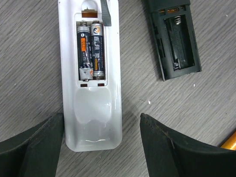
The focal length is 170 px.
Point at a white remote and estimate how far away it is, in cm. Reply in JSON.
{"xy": [93, 109], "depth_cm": 13.9}
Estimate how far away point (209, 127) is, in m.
0.174
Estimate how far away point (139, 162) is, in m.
0.166
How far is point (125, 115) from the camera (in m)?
0.161
